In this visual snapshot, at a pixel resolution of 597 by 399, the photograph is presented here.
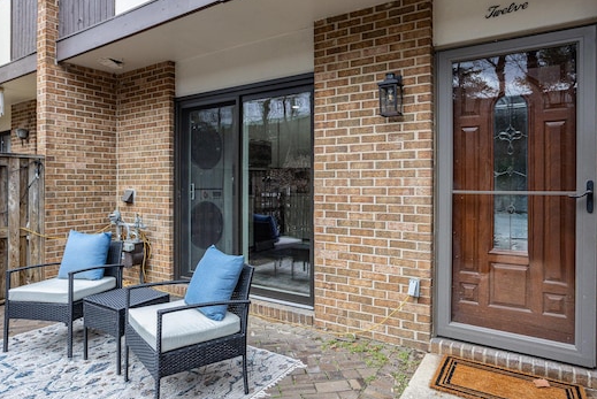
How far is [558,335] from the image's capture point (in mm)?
2710

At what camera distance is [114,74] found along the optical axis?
508 cm

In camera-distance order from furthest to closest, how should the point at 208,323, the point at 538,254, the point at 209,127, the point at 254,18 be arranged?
the point at 209,127
the point at 254,18
the point at 538,254
the point at 208,323

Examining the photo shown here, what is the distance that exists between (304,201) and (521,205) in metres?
1.89

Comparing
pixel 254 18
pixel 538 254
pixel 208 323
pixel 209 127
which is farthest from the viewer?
pixel 209 127

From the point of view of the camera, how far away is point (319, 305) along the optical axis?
352cm

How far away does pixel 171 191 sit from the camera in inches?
185

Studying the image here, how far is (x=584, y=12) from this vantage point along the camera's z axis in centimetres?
247

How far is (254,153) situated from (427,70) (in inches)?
78.3

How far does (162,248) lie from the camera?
4738mm

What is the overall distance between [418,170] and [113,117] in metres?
4.14

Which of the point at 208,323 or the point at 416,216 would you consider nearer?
the point at 208,323

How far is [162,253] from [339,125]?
2793 mm

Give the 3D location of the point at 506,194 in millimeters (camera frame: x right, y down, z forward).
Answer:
(1555, -37, 2861)

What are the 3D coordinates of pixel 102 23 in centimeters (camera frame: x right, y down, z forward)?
(-210, -189, 402)

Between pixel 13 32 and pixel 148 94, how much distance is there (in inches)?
86.6

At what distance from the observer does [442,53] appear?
118 inches

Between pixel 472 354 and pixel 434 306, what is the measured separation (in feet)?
1.34

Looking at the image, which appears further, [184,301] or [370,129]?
[370,129]

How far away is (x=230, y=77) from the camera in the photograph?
13.8 feet

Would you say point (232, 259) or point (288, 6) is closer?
point (232, 259)

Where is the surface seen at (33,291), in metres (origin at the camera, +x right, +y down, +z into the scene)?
(-2.07, 0.72, 3.02)

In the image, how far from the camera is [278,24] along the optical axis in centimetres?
355
